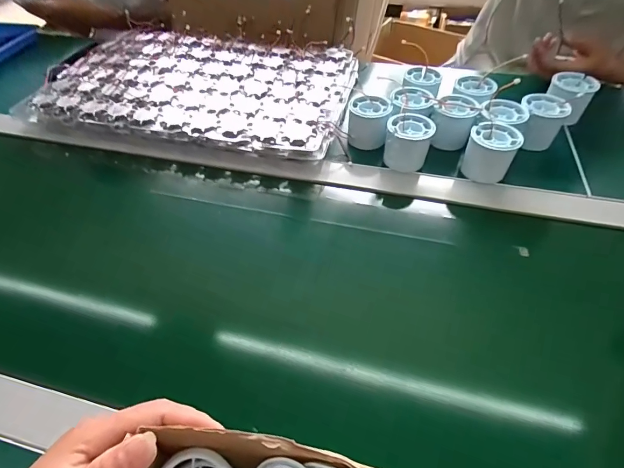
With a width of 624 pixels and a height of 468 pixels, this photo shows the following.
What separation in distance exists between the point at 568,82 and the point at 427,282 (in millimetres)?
379

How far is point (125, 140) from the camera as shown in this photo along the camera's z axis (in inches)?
20.55

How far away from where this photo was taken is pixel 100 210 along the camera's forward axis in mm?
1493

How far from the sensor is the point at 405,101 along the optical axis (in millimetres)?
514

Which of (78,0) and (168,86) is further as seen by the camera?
(78,0)

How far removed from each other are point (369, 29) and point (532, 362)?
2.330 feet

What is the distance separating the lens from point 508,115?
498 millimetres

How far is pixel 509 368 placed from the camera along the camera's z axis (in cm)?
66.0

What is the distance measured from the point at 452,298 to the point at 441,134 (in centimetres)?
33.5

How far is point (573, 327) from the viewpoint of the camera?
2.000 ft

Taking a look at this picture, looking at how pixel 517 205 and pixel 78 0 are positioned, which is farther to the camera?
pixel 78 0

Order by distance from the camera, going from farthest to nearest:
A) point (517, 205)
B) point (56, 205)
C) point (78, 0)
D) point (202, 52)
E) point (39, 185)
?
point (56, 205) > point (39, 185) > point (78, 0) > point (202, 52) > point (517, 205)

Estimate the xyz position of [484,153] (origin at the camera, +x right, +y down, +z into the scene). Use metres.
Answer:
(0.198, -0.094, 0.456)

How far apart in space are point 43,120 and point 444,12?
2549 mm

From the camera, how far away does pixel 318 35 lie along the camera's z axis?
674 mm

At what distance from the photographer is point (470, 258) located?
70.7 centimetres

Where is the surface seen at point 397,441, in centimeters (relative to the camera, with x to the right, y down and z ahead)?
(14.2, 35.0, 65.7)

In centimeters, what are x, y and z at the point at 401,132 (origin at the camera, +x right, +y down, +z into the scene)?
(10.6, -12.2, 46.6)

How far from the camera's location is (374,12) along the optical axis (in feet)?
2.661

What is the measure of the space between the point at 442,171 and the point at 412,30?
56.05 inches

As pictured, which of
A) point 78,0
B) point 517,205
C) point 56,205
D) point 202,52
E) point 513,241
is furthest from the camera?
point 56,205

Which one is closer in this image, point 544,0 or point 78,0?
point 544,0

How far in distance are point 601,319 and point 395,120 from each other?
0.426 meters
